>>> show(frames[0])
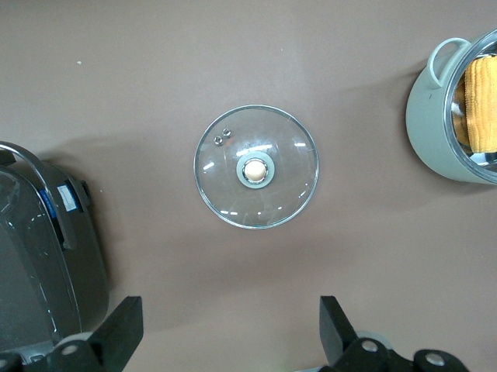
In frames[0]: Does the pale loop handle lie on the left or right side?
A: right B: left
A
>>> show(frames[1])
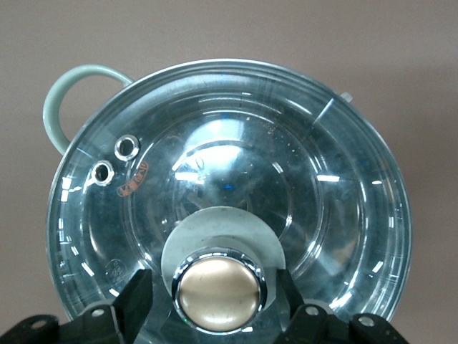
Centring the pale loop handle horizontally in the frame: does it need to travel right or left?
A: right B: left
A
